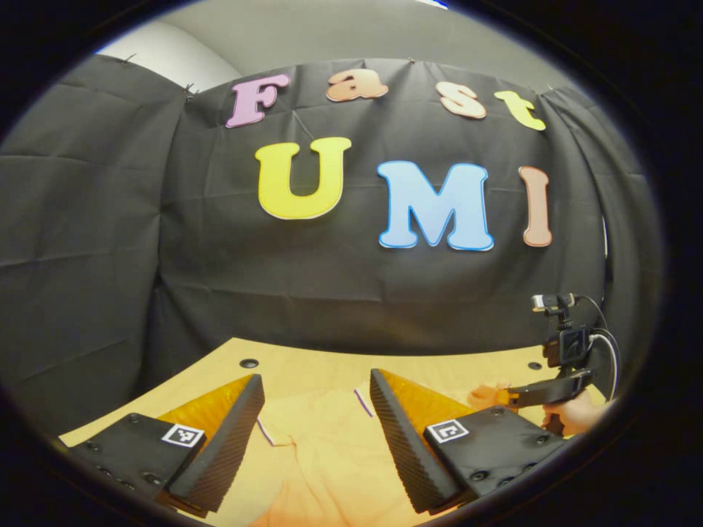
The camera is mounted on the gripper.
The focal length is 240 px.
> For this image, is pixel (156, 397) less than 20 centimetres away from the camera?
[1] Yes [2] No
[2]
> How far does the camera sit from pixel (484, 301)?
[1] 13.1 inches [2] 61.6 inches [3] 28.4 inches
[3]
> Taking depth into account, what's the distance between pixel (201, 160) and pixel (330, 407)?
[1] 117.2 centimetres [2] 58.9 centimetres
[1]
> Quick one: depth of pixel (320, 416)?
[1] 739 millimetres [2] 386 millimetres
[2]
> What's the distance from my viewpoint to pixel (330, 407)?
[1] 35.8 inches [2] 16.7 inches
[2]
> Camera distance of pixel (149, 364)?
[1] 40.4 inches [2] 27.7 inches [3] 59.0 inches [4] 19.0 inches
[2]
